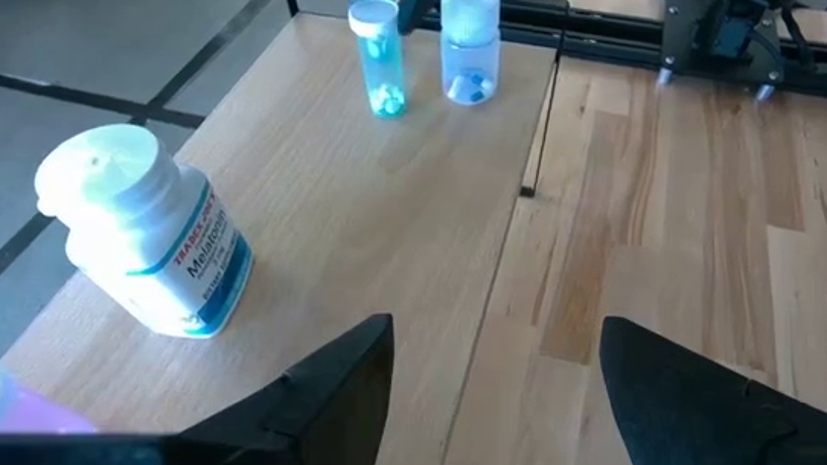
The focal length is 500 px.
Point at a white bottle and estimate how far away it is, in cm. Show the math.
Location: (156, 243)
Edges: (57, 149), (236, 303)
Span in the image = √((236 - 57)² + (303 - 149)²) = 236 px
Real span ≈ 8.7 cm
Distance from the camera = focal length · real span / span in the image = 500 · 8.7 / 236 = 18.4 cm
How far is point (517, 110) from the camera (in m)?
0.302
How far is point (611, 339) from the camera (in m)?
0.102
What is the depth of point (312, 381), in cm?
7.2
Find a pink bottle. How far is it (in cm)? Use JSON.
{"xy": [9, 409], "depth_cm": 14.6}
